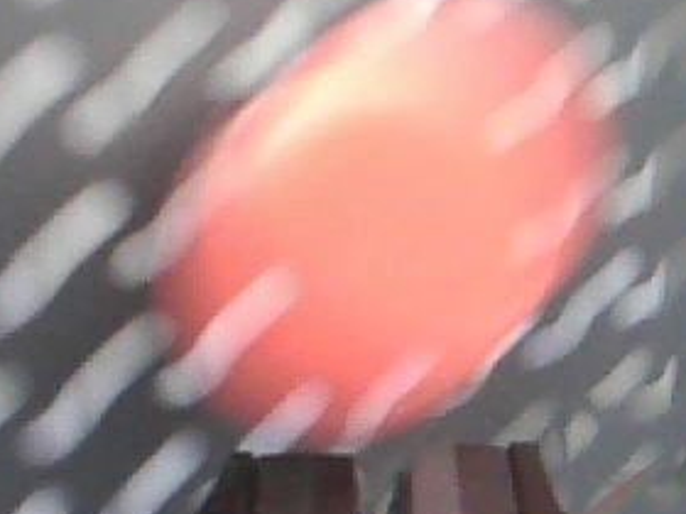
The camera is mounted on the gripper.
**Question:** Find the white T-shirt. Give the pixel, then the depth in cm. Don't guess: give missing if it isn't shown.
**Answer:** missing

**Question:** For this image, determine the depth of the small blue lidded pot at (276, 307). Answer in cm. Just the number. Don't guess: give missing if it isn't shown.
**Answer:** missing

